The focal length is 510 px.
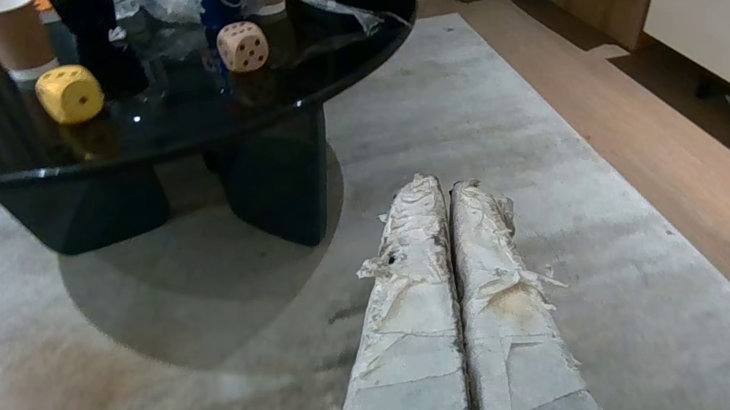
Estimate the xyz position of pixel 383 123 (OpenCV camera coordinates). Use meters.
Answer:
(0.051, -0.222, 1.397)

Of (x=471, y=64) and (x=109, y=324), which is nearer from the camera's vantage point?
(x=109, y=324)

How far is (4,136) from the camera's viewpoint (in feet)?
2.04

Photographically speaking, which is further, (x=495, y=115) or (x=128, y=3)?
(x=495, y=115)

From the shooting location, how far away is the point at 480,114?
139.4 cm

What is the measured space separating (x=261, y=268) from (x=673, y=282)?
78.9cm

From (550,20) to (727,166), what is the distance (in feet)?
3.06

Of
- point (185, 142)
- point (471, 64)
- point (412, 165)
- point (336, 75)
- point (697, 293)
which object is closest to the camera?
point (185, 142)

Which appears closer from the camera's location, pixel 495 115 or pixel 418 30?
pixel 495 115

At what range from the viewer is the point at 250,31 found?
26.69 inches

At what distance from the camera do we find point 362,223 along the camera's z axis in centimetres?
109.2

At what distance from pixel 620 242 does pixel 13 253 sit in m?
1.26

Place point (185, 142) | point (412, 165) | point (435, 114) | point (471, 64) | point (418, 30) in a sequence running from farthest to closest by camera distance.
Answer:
point (418, 30) → point (471, 64) → point (435, 114) → point (412, 165) → point (185, 142)

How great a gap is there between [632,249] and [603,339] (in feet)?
0.80

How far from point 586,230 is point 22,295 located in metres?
1.13

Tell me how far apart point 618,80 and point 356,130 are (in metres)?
0.81

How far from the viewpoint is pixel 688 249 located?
3.124 ft

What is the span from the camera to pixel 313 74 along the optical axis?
0.68 metres

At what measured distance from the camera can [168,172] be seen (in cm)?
127.7

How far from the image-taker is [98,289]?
1.02 metres

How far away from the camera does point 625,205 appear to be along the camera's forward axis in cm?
106.4

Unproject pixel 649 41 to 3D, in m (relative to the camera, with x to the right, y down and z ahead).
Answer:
(0.931, -0.537, 1.610)

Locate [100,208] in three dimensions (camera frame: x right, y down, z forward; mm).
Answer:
(-523, 9, 1041)
